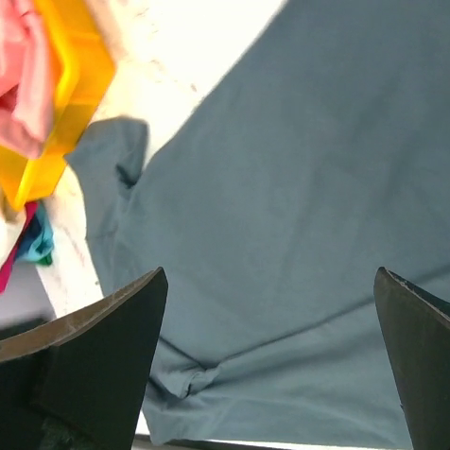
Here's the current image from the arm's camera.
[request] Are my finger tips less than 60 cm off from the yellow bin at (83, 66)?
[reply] yes
